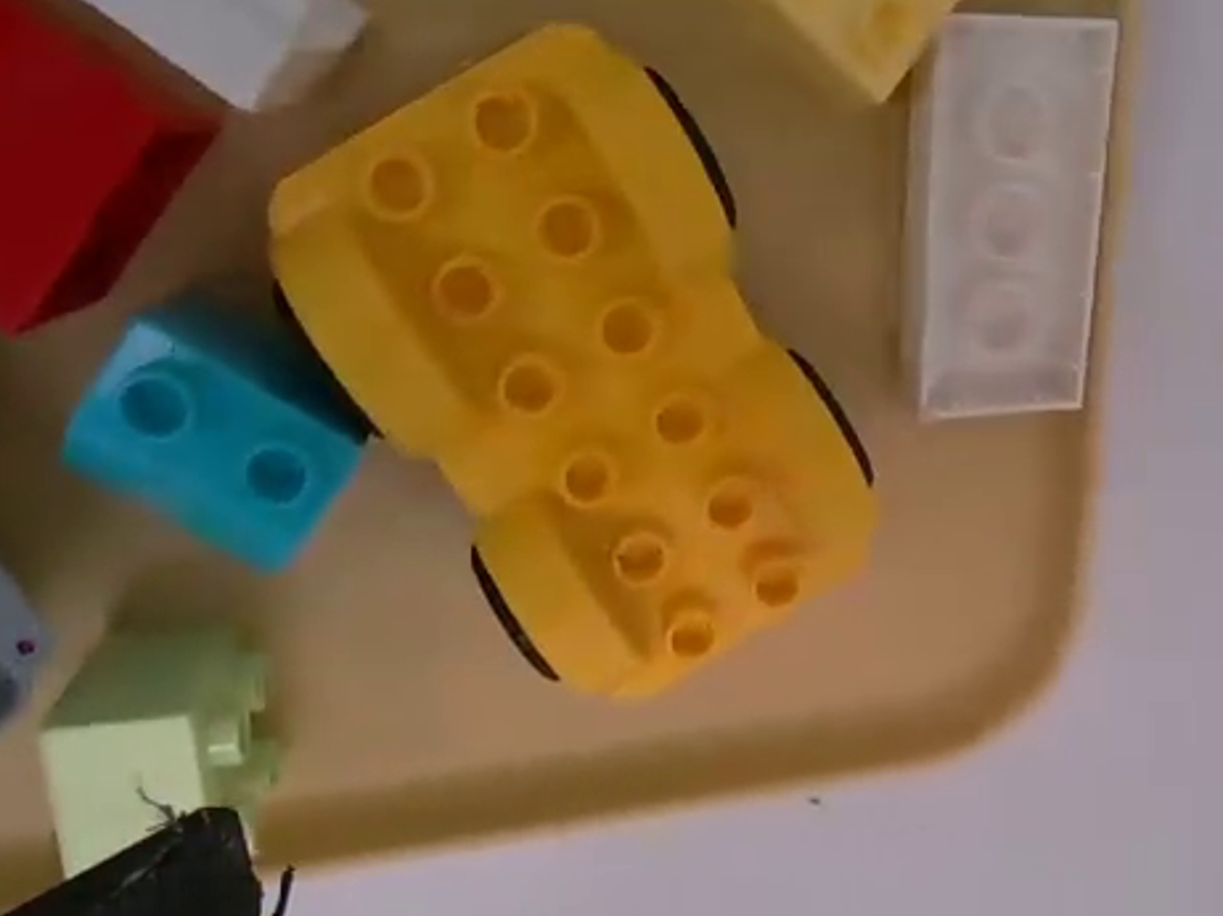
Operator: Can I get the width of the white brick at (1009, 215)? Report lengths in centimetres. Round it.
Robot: 3 centimetres.
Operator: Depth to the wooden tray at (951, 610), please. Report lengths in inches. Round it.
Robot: 8 inches.
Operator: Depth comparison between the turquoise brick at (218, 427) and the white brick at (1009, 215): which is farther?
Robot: The white brick.
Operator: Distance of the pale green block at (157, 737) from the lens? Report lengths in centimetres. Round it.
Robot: 14 centimetres.
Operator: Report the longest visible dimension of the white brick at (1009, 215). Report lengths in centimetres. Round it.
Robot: 6 centimetres.
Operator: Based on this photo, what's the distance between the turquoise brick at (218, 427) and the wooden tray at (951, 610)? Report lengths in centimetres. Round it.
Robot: 13 centimetres.
